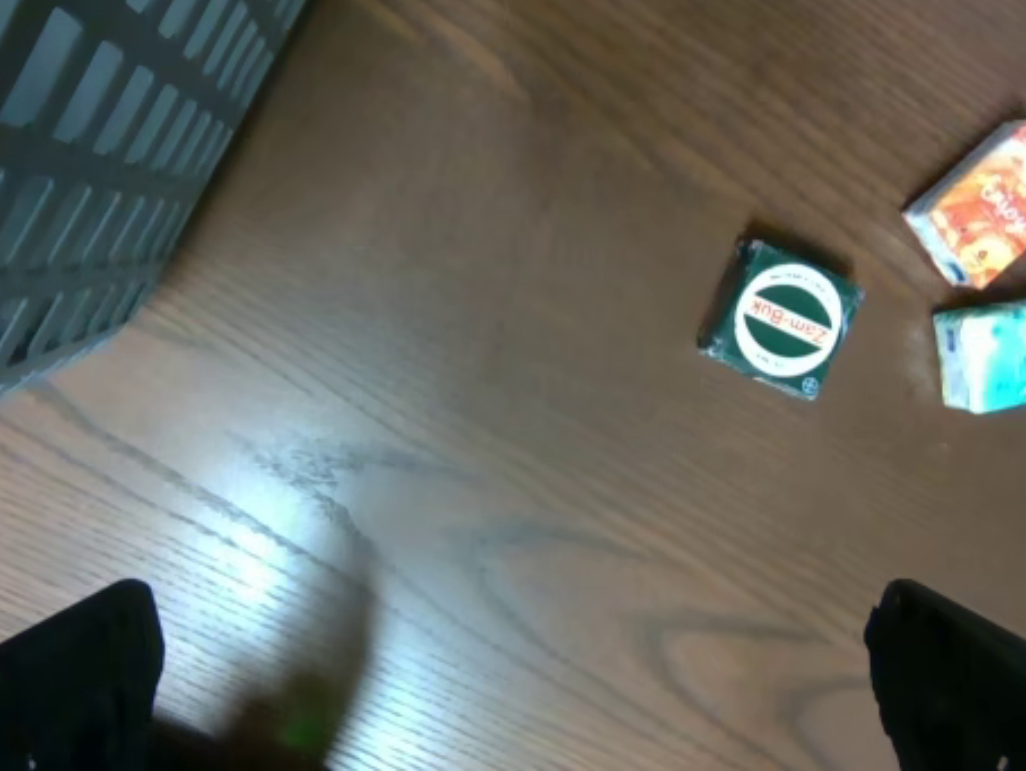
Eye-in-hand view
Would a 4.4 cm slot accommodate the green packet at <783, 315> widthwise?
No.
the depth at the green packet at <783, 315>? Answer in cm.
About 36 cm from the camera.
